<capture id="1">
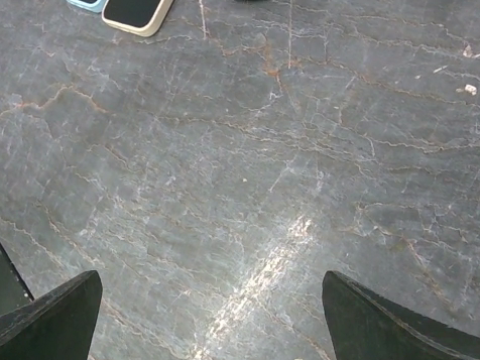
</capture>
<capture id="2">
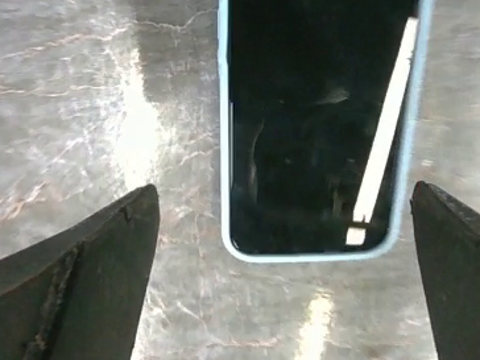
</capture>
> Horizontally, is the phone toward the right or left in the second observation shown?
Right.
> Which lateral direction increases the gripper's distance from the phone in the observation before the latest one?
Right.
